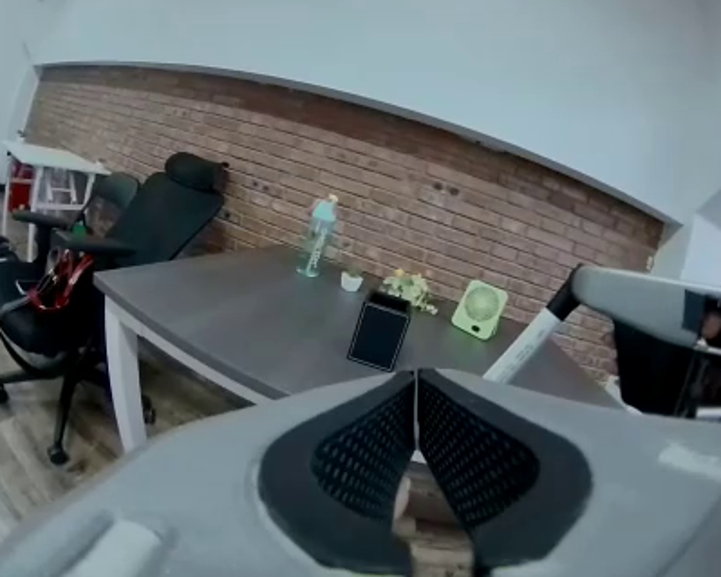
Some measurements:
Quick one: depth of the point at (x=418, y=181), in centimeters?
106.2 cm
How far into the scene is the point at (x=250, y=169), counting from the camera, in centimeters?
122.7 cm
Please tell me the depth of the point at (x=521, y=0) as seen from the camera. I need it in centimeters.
62.9 cm
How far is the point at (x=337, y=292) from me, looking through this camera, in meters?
0.875 m
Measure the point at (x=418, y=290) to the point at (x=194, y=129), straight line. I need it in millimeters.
1438 mm
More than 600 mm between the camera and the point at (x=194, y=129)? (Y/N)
Y
